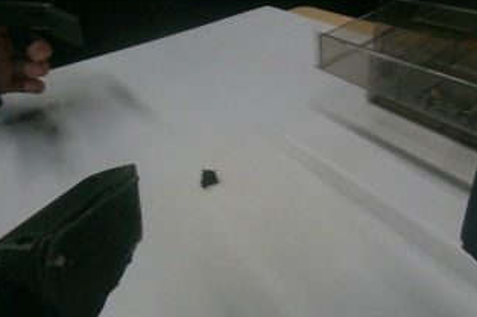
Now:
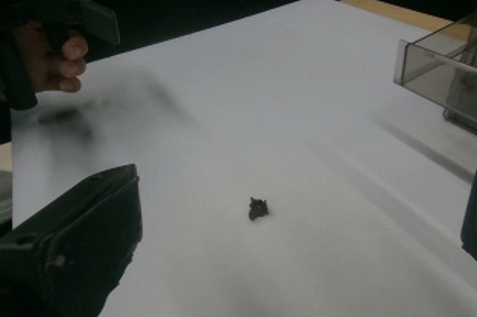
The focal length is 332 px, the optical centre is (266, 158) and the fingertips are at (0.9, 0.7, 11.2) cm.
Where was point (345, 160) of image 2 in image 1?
[286, 138]
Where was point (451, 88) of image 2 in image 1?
[370, 74]
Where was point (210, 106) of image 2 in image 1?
[168, 101]
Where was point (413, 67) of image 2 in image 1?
[330, 54]
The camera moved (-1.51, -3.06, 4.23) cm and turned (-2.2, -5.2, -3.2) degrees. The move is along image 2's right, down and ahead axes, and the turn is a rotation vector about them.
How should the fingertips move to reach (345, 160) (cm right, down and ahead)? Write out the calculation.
Same point in image 1: (286, 138)
Lens distortion: small
Corrected for the turn = (286, 138) rotated by (2.2, 5.2, 3.2) degrees = (318, 127)
Shift in y = 127 - 160 = -33 px
Pixels from centre = 127 - 158 = -31 px
Depth = (focal length × move down - pixels from centre × move ahead) / shift = (332 × (-3.06) - (-31) × 4.23) / (-33) = (-1015.92 - (-131.13)) / (-33) = -884.79 / (-33) = 26.8 cm
Right of the camera = (x - centre x) × depth / focal length = (345 - 266) × 26.8 / 332 = 6.4 cm
Down from the camera = (y - centre y) × depth / focal length = (160 - 158) × 26.8 / 332 = 0.2 cm
From the fingertips = (right, down, depth) - fingertips = (6.4, 0.2, 26.8) - (0.9, 0.7, 11.2) = (5.5, -0.5, 15.6) cm
Is that point where the fingertips would close? no
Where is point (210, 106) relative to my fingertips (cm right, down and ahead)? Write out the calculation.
Same point in image 1: (168, 101)
Lens distortion: small
Corrected for the turn = (168, 101) rotated by (2.2, 5.2, 3.2) degrees = (203, 85)
Shift in y = 85 - 106 = -21 px
Pixels from centre = 85 - 158 = -73 px
Depth = (focal length × move down - pixels from centre × move ahead) / shift = (332 × (-3.06) - (-73) × 4.23) / (-21) = (-1015.92 - (-308.79)) / (-21) = -707.13 / (-21) = 33.7 cm
Right of the camera = (x - centre x) × depth / focal length = (210 - 266) × 33.7 / 332 = -5.7 cm
Down from the camera = (y - centre y) × depth / focal length = (106 - 158) × 33.7 / 332 = -5.3 cm
From the fingertips = (right, down, depth) - fingertips = (-5.7, -5.3, 33.7) - (0.9, 0.7, 11.2) = (-6.6, -6.0, 22.5) cm
Is that point where the fingertips would close? no
